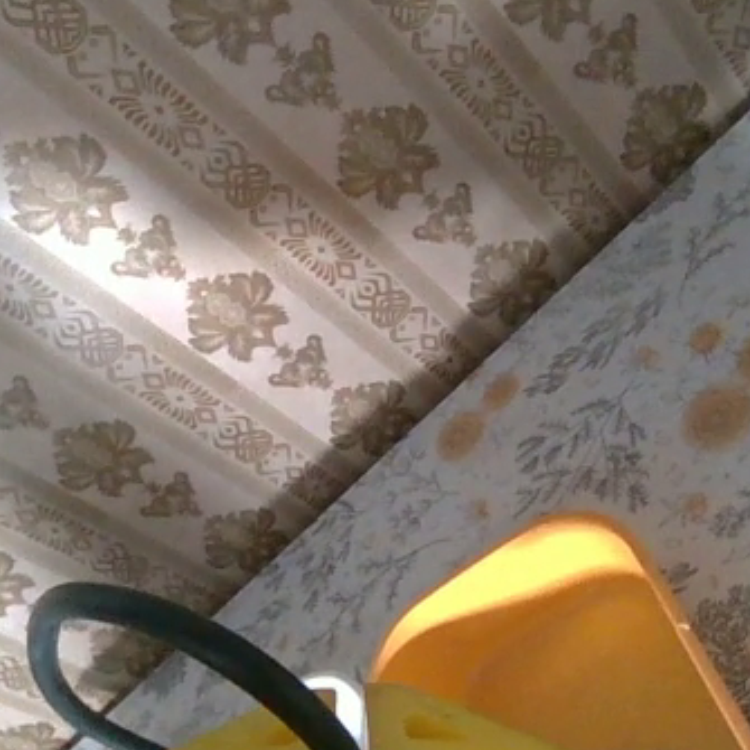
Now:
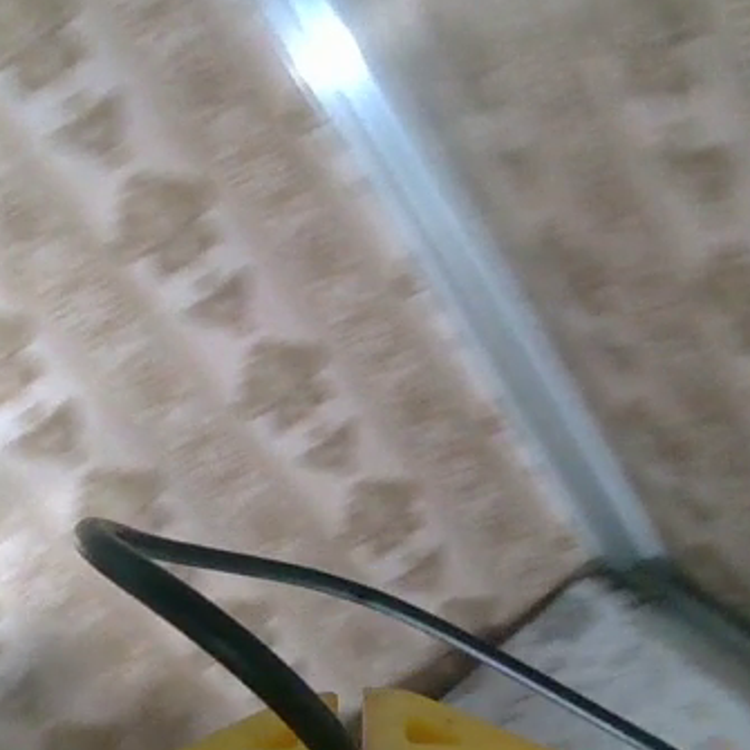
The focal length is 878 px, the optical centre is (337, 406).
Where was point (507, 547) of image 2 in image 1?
[718, 11]
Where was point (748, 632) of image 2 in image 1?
out of view
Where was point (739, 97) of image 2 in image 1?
out of view
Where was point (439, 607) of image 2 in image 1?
[632, 102]
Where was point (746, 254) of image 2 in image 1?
out of view
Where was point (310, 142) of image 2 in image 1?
out of view
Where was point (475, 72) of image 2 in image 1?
out of view
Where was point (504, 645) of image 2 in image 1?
[715, 143]
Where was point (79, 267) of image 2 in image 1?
out of view
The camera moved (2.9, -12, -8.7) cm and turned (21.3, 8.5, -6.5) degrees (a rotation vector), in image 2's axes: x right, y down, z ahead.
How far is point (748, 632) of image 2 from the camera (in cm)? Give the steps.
Match in image 1: out of view, so can't triangulate
Depth ~ 62.3 cm
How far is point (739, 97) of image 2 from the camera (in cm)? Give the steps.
Match in image 1: out of view, so can't triangulate
Depth ~ 30.6 cm
